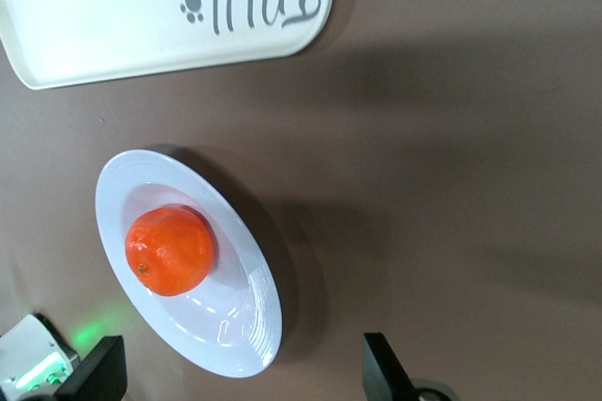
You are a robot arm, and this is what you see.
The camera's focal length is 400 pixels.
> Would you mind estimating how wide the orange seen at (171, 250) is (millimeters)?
71 millimeters.
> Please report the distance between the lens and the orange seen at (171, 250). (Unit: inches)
12.2 inches.
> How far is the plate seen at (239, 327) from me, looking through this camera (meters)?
0.347 meters.
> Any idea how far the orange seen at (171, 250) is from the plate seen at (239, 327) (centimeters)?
9.5 centimeters.
